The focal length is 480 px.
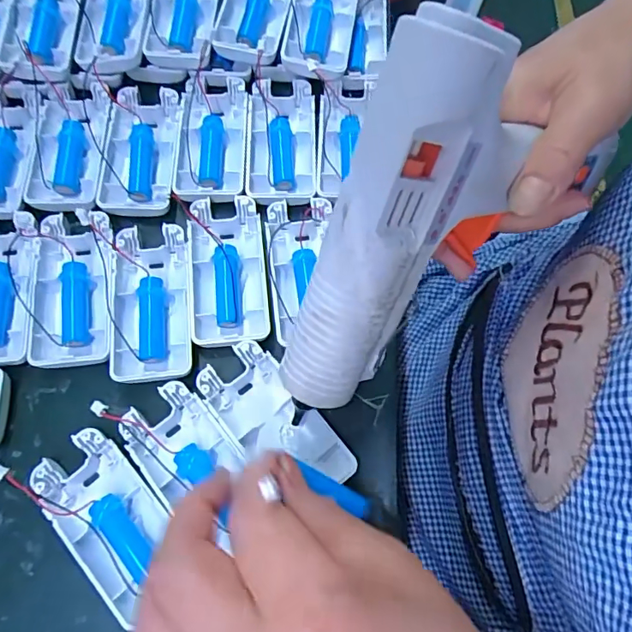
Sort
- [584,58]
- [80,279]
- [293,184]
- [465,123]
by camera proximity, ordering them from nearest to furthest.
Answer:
1. [465,123]
2. [584,58]
3. [80,279]
4. [293,184]

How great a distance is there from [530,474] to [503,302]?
12.6 cm

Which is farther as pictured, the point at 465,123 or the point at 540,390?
the point at 540,390

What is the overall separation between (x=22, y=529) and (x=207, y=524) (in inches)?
5.66

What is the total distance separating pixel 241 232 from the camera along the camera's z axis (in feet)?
1.007

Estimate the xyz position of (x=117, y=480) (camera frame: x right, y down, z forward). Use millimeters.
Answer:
(-105, 88, 258)

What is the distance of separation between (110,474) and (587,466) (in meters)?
0.230

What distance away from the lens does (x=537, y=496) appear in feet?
0.777

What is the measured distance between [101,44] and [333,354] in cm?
26.5

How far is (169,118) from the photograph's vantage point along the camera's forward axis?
328 mm

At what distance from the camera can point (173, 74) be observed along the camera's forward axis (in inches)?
13.12

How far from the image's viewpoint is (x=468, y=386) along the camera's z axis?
1.099 feet

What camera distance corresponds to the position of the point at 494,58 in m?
0.156

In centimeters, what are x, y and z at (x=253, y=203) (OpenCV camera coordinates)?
(-3.9, -7.0, 30.1)

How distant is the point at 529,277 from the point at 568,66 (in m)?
0.152

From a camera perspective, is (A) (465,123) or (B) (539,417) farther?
(B) (539,417)

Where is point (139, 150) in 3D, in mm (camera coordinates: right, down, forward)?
(-113, -106, 311)

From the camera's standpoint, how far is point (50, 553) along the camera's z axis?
0.812 ft

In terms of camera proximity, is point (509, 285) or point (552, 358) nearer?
point (552, 358)

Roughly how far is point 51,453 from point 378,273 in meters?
0.203

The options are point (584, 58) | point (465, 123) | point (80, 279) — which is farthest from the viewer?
point (80, 279)

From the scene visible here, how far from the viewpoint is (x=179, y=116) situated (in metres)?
0.321

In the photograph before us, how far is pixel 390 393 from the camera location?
10.97 inches
